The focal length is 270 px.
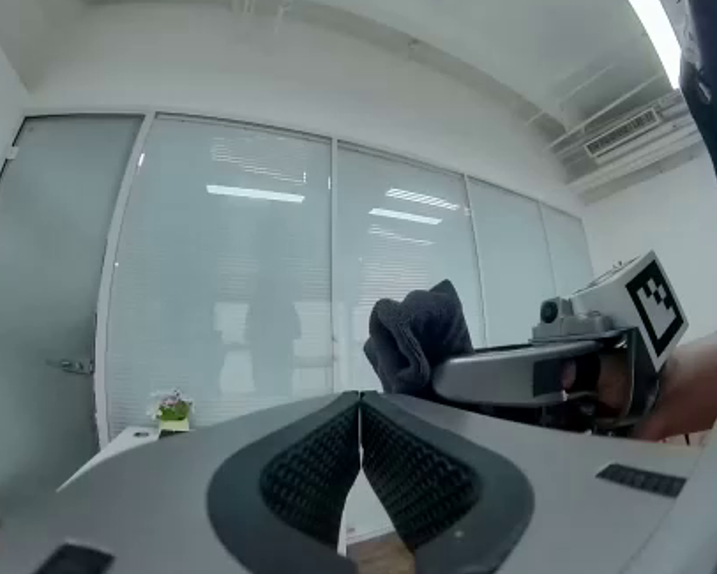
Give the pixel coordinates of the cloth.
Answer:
[415,336]

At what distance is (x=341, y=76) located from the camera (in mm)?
1537

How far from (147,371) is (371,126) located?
1839 mm

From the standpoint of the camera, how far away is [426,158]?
1670 mm

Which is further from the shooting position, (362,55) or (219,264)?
(362,55)

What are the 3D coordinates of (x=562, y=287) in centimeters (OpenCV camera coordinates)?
(182.6, 3.0, 206.1)

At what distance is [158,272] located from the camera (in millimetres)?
1038

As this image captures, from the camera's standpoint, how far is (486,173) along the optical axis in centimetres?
188.6

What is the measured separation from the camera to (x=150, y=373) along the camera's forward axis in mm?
975

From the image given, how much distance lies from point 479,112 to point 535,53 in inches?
28.24

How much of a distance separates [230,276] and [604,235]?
3.438 metres

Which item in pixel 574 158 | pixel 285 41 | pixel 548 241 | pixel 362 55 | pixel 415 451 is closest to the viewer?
pixel 415 451

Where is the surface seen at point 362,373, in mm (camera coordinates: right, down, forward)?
(22, 430, 1299)

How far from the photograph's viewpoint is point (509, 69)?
1.688 metres

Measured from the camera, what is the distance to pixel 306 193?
52.89 inches

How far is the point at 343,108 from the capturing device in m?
1.497

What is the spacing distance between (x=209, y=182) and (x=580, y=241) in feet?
10.934

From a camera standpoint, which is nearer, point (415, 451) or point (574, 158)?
point (415, 451)
